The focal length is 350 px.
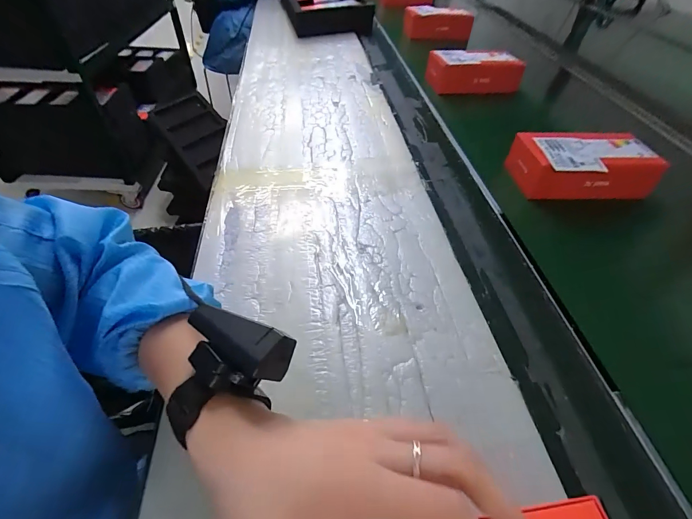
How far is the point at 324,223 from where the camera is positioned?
1.488ft

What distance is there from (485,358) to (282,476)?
0.223 metres

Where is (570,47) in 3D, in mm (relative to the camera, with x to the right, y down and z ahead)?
(834, -785, 1287)

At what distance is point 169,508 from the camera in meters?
0.241

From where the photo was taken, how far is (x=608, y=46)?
4.289 ft

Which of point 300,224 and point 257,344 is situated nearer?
point 257,344

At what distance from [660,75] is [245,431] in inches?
77.78

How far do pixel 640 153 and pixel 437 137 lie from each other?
28.4 cm

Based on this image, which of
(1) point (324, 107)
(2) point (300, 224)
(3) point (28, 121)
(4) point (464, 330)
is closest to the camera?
(4) point (464, 330)

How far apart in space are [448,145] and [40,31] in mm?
1358

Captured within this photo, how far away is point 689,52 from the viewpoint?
133.1 centimetres

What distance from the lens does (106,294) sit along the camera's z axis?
10.52 inches

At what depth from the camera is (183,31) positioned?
1762mm

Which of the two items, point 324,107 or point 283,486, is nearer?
point 283,486

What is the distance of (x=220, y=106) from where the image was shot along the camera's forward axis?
1.814 m

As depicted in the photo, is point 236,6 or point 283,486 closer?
point 283,486

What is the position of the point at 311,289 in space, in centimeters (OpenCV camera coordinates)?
(-3.7, 3.2, 38.1)

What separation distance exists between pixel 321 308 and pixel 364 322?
0.048 m

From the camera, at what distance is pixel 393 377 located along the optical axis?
31.3cm

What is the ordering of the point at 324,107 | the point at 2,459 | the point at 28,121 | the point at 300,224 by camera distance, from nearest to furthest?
the point at 2,459, the point at 300,224, the point at 324,107, the point at 28,121

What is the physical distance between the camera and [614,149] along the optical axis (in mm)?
484

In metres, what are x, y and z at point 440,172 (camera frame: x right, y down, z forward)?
(0.144, -0.134, 0.532)

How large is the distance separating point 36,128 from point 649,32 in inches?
93.15
